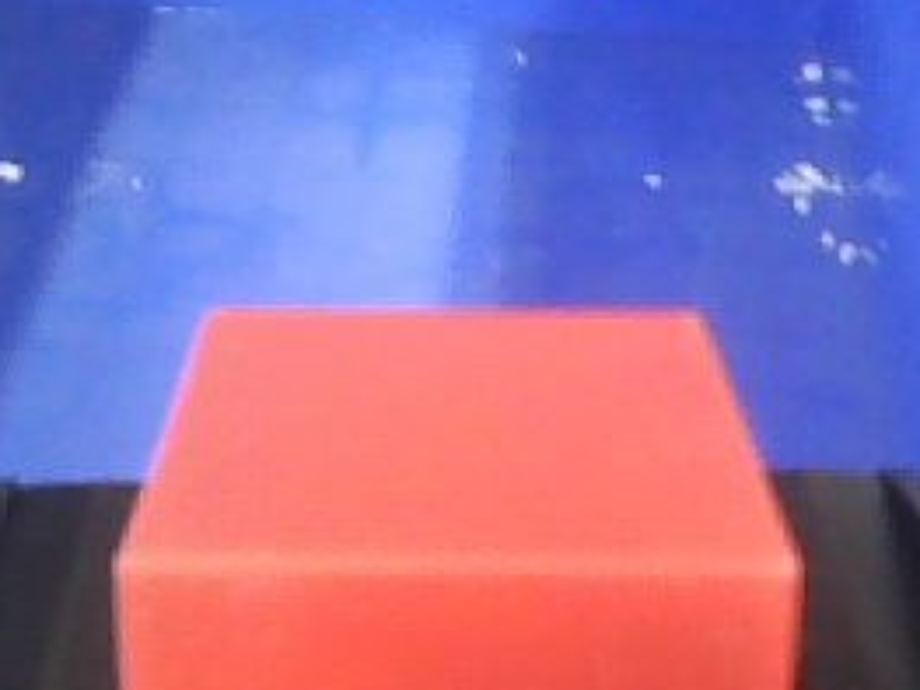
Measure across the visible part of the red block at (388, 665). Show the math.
Real size: about 3.2 cm
Opposite edges: (117, 665), (799, 665)
Size in pixels = 799 - 117 = 682 px
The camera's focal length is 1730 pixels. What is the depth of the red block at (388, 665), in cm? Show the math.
Distance = focal length * real size / size in pixels = 1730 * 3.2 / 682 = 8.1 cm
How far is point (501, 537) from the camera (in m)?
0.083
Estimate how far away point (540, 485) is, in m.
0.088
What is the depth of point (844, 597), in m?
0.094
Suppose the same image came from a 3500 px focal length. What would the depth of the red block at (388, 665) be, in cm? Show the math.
Distance = focal length * real size / size in pixels = 3500 * 3.2 / 682 = 16.4 cm
